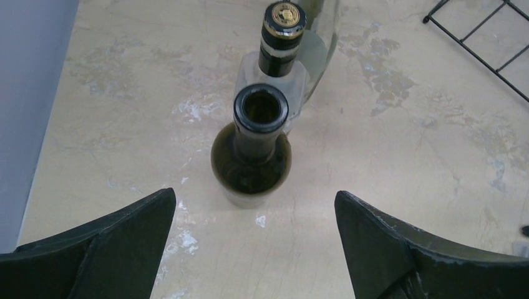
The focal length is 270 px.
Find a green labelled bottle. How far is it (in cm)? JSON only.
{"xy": [250, 149], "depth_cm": 17.3}
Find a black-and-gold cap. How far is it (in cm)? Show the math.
Location: (285, 17)
Edge pixels: (263, 19), (303, 32)
Size in the image = √((303 − 263)² + (32 − 19)²) = 42 px
Real size ≈ 2.7 cm
Depth = focal length × real size / size in the image = 270 × 2.7 / 42 = 17.4 cm
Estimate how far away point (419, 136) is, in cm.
47.4
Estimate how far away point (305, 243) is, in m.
0.41
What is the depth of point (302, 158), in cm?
44.3
